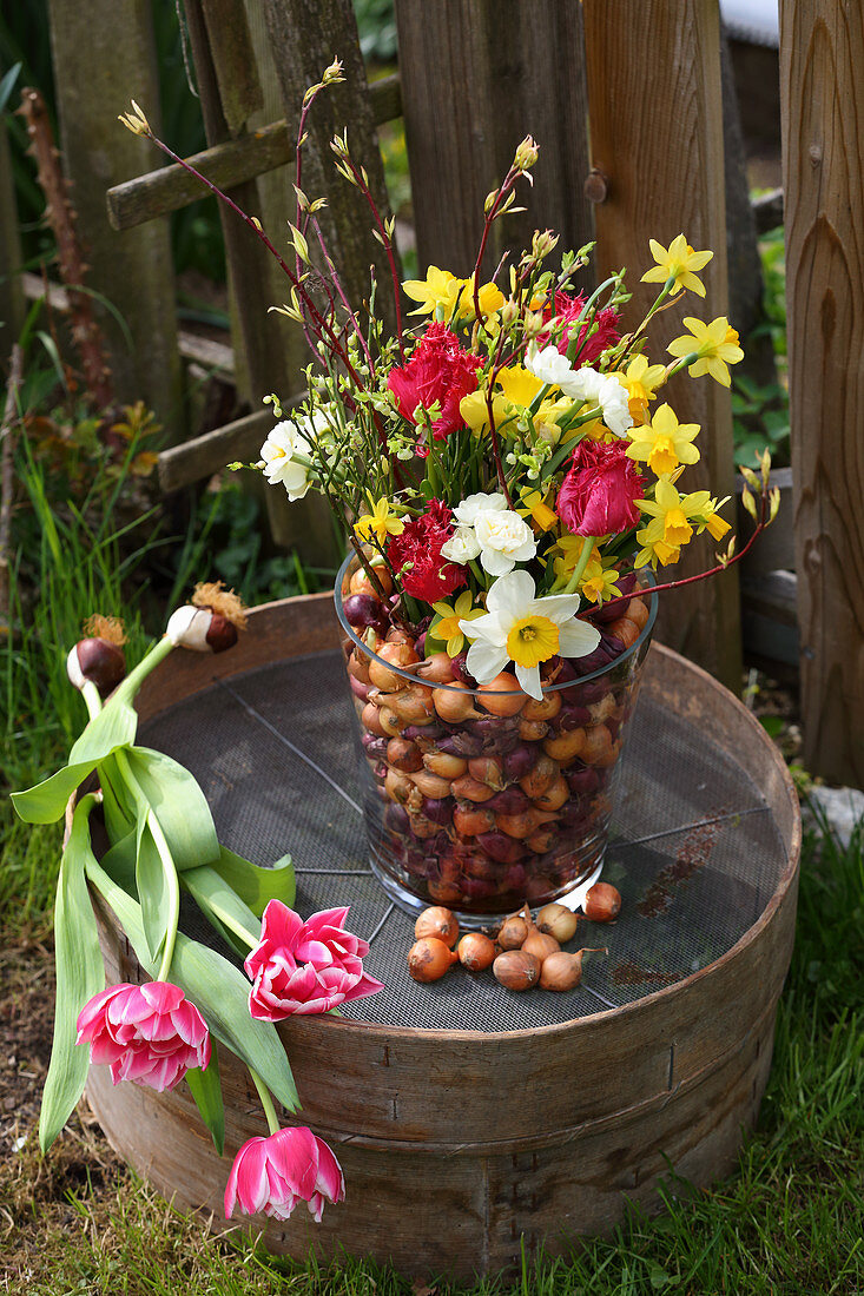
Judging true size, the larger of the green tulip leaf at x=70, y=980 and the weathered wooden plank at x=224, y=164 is the weathered wooden plank.
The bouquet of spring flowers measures 28 cm across.
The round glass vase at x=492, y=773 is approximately 21 cm in width.
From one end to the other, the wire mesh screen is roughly 44 cm.
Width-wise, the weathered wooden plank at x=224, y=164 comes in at 3 cm.
